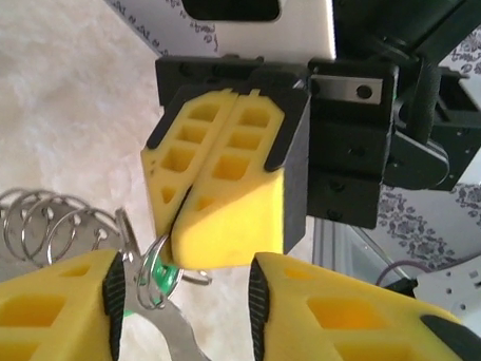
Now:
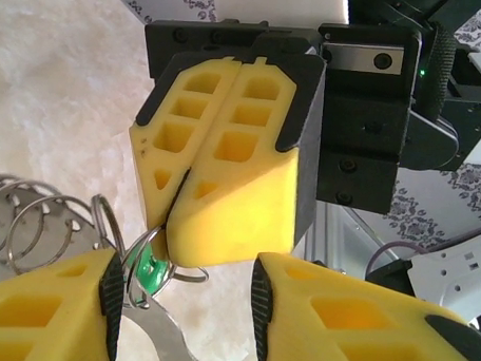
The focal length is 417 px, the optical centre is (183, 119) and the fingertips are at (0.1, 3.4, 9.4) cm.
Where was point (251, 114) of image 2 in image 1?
[245, 139]
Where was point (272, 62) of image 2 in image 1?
[265, 94]
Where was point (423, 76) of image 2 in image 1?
[411, 102]
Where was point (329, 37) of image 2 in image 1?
[317, 70]
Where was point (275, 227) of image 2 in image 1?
[265, 237]
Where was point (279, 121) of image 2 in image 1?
[267, 146]
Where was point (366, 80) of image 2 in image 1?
[351, 109]
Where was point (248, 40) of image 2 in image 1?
[245, 74]
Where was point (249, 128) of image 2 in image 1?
[243, 151]
